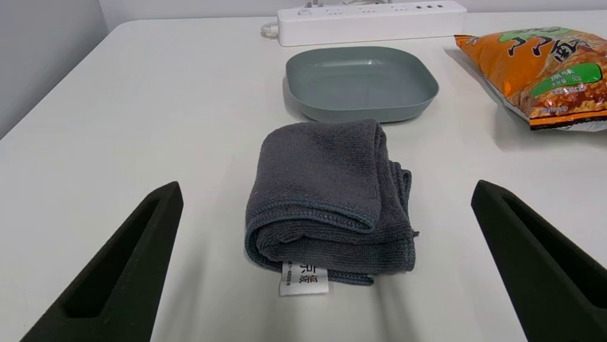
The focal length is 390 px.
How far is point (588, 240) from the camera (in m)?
0.232
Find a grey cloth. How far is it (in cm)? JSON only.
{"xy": [328, 220], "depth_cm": 19.0}
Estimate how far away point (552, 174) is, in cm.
28.1
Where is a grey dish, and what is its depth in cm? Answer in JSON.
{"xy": [354, 83], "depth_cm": 38.7}
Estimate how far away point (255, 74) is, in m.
0.421
